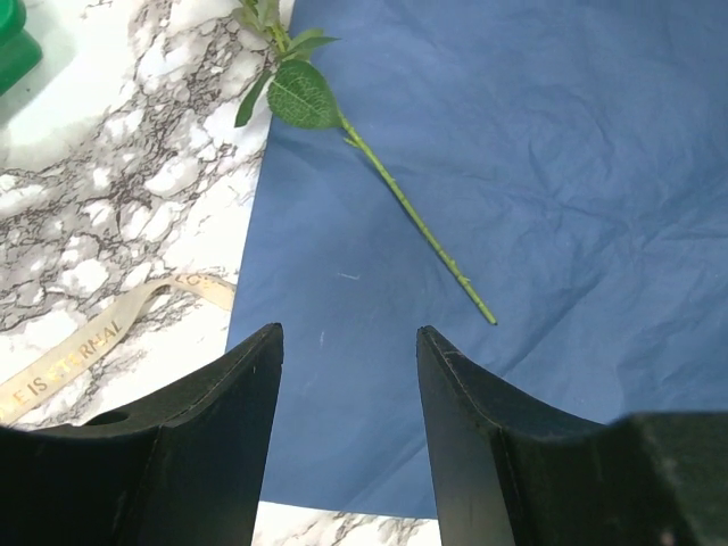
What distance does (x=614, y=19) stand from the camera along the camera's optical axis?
1.226 feet

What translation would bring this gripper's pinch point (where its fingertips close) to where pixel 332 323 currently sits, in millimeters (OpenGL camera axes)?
(-20, -15, -191)

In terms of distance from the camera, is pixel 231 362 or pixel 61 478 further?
pixel 231 362

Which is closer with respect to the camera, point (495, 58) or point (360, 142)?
point (360, 142)

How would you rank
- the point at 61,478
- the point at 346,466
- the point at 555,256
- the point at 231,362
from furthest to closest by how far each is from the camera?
1. the point at 555,256
2. the point at 346,466
3. the point at 231,362
4. the point at 61,478

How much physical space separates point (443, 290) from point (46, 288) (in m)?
0.287

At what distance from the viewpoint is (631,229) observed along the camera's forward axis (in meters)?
0.379

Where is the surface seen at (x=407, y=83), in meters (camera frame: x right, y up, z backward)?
(0.032, 0.152, -0.346)

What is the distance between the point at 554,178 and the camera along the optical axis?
14.48 inches

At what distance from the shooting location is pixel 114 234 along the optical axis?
0.312 m

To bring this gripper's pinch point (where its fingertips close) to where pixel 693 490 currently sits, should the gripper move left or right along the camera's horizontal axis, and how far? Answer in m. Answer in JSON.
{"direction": "right", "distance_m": 0.029}

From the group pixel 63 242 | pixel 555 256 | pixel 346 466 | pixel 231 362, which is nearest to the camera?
pixel 231 362

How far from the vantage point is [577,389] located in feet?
1.227

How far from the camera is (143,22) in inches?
12.29

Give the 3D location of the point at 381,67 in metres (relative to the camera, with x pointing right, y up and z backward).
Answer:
(0.011, 0.163, -0.342)

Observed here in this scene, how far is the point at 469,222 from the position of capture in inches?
14.04

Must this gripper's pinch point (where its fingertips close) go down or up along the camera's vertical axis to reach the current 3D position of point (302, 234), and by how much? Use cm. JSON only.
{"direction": "up", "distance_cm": 5.1}

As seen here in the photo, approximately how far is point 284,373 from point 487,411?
27.4 cm

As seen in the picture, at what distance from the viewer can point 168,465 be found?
2.55 inches

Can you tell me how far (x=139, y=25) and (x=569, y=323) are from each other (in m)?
0.400

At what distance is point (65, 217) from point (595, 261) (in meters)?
0.409

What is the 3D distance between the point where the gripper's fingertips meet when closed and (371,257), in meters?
0.198

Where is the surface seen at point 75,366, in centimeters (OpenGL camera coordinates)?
(-20.5, -6.2, -31.0)

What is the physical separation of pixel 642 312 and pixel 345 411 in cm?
26.4

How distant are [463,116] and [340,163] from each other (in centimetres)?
10.7

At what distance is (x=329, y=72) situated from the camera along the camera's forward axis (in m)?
0.335
